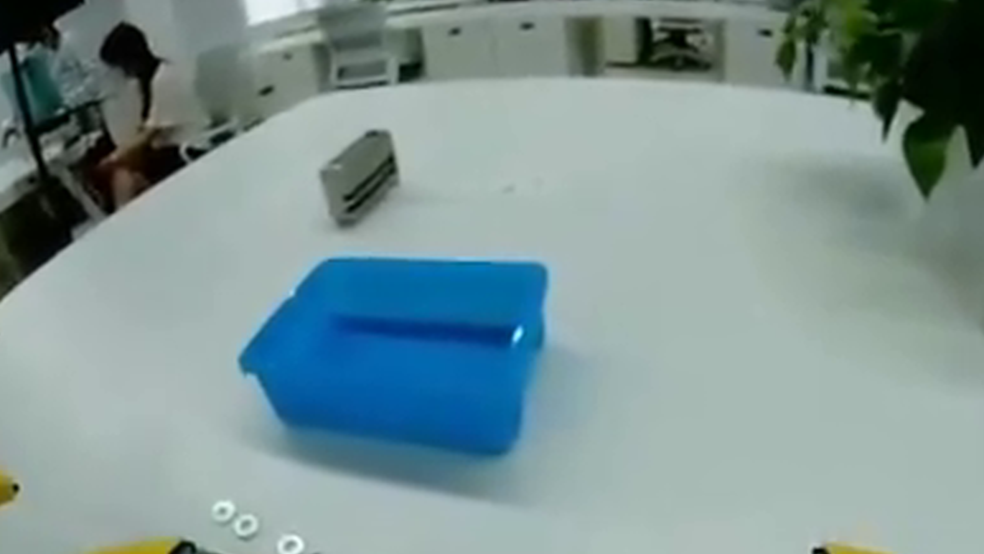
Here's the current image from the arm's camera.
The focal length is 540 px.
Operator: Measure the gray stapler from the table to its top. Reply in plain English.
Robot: In this pose, the height of the gray stapler is 6.6 centimetres.
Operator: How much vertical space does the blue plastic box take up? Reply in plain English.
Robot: The blue plastic box stands 5.3 centimetres high.
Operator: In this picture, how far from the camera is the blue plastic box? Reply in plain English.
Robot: Seen from the camera, the blue plastic box lies at a depth of 36.4 centimetres.
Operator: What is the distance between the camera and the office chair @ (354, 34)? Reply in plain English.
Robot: The camera sees the office chair @ (354, 34) at a depth of 275.6 centimetres.
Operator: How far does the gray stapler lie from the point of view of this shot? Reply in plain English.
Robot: The distance from the camera to the gray stapler is 55.6 centimetres.
